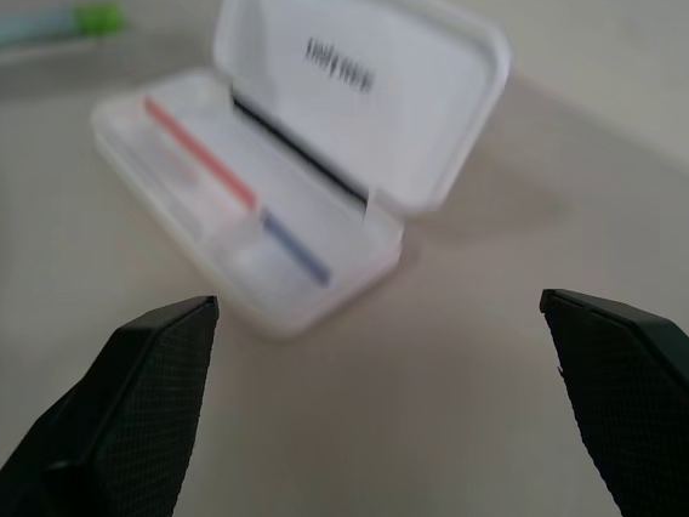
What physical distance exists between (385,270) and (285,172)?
0.271ft

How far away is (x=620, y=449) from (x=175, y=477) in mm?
71

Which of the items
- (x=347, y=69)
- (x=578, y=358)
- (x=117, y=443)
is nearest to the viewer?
(x=117, y=443)

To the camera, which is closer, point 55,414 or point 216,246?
point 55,414

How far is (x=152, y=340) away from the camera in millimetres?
71

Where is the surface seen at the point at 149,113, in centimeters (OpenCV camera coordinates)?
(-12.2, -9.1, 30.1)

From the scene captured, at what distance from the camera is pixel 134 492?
6.3 cm

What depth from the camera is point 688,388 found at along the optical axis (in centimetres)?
6.1

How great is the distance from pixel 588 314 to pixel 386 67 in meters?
0.173

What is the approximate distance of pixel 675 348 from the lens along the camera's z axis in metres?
0.069

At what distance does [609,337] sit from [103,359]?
79 millimetres

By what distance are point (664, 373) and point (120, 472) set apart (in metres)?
0.074

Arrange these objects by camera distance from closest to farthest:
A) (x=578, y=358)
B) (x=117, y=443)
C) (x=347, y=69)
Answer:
(x=117, y=443) → (x=578, y=358) → (x=347, y=69)

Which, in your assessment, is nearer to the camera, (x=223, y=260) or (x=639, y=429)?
(x=639, y=429)

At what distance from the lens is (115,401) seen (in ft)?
0.198

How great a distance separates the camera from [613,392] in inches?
2.96

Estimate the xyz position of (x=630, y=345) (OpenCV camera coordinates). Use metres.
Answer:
(0.044, 0.013, 0.072)

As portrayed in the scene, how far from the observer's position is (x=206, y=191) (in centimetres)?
26.5

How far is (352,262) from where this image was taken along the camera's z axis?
24.7 cm

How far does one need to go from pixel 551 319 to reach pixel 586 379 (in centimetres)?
1.8

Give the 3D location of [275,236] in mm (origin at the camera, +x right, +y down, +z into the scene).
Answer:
(-36, -12, 254)

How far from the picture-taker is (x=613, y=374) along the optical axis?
0.248 feet

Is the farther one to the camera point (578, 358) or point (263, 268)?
point (263, 268)
